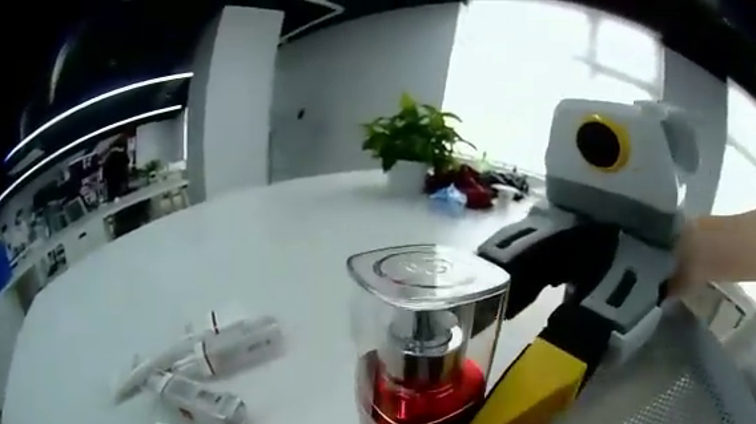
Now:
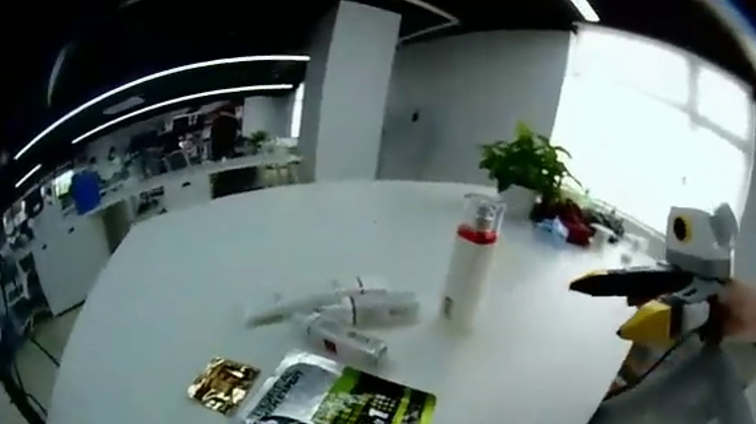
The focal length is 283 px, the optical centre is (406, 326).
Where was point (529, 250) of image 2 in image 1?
[423, 226]
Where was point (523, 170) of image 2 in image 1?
[408, 143]
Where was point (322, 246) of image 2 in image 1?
[189, 279]
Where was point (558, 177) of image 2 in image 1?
[448, 144]
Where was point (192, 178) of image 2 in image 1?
[88, 227]
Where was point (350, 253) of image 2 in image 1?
[216, 280]
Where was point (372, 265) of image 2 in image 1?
[237, 289]
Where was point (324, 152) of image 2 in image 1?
[211, 168]
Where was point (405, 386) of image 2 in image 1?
out of view
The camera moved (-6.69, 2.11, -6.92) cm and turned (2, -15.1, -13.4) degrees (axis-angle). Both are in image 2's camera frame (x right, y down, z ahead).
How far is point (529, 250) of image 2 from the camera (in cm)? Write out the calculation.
In image 1: (423, 226)
Lens distortion: too large to triangulate
Depth by eye ≈ 66.8 cm
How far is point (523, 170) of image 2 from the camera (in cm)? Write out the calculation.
In image 1: (408, 143)
Lens distortion: too large to triangulate
Depth by eye ≈ 79.5 cm
